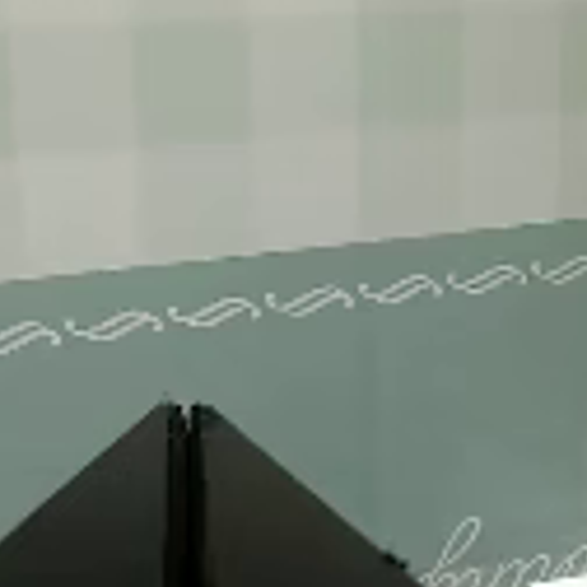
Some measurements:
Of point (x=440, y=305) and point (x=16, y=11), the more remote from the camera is point (x=440, y=305).
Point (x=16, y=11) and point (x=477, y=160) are 17.0 cm apart.
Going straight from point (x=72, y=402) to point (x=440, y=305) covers 13.8 cm.
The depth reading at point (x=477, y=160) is 40.6 cm.
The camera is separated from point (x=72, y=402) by 36.9 cm.
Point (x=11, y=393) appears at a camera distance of 36.0 cm.
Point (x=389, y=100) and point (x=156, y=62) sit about 8.4 cm from each other.
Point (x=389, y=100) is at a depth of 38.9 cm.
